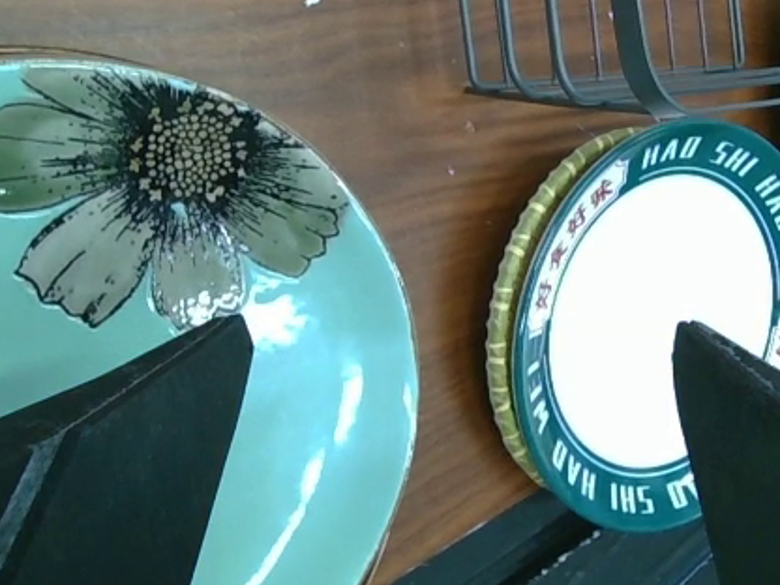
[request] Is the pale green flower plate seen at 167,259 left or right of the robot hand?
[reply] left
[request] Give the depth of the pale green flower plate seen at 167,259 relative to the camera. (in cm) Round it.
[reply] approximately 21 cm
